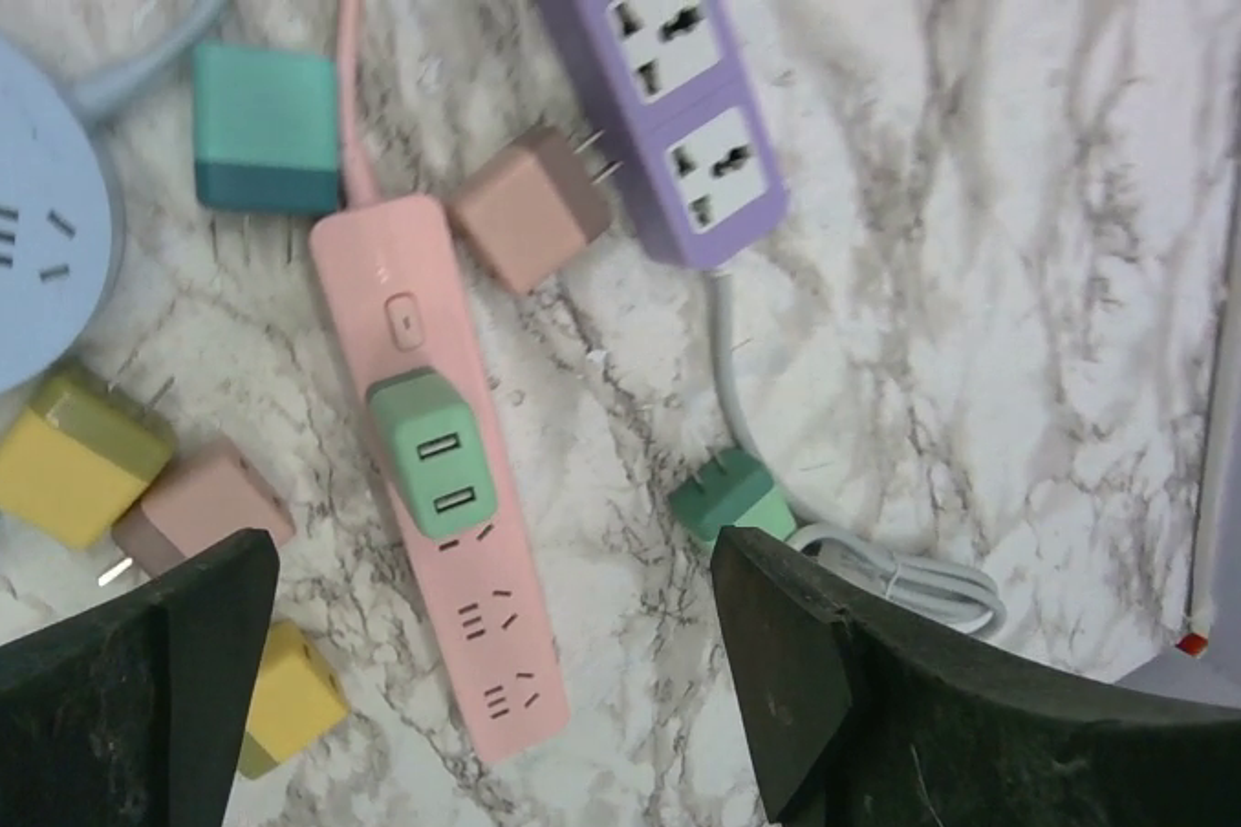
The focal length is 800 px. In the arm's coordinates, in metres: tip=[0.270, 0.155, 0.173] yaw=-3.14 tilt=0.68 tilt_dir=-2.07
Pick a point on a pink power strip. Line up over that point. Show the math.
Pink power strip: pixel (484, 641)
Where the gripper would land: (394, 425)
Gap right in the picture ≈ 0.041 m
Gap up in the picture ≈ -0.104 m
Picture right, in the arm's axes = (cos(yaw), sin(yaw)) = (cos(-3.14), sin(-3.14)) = (-1.000, -0.002)
Picture up, in the arm's axes = (-sin(yaw), cos(yaw)) = (0.002, -1.000)
Move = gap right * picture right + gap up * picture up = 0.041 * (-1.000, -0.002) + (-0.104) * (0.002, -1.000) = (-0.041, 0.104) m
New position = tip + move = (0.270, 0.155) + (-0.041, 0.104) = (0.229, 0.259) m
Distance to move = sqrt((-0.041)^2 + 0.104^2) = 0.112 m
Already lined up (within 0.02 m)? 0.112 >= 0.02, so no
